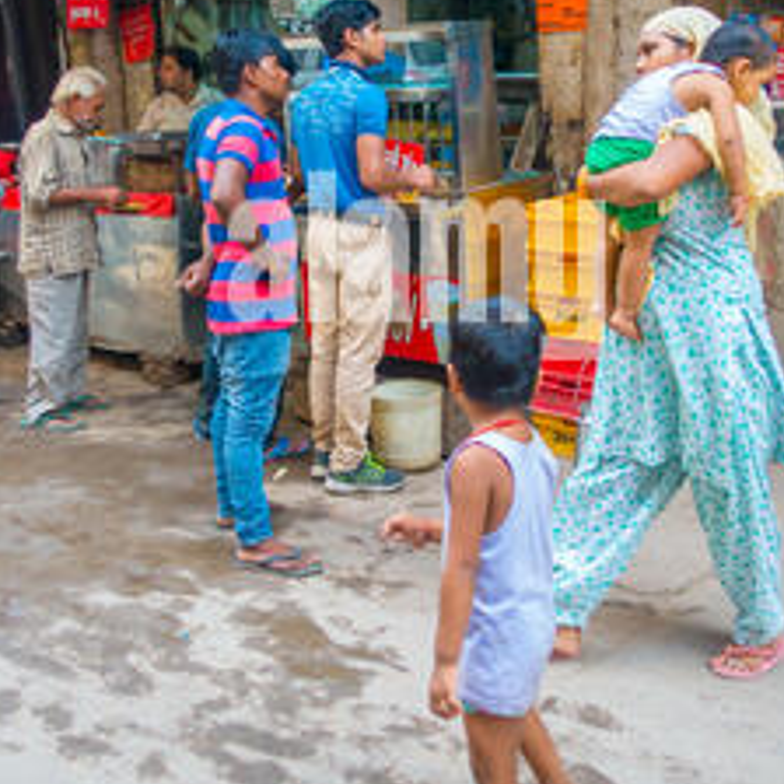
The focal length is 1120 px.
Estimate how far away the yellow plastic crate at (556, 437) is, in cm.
474.2
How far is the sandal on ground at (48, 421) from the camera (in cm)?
573.2
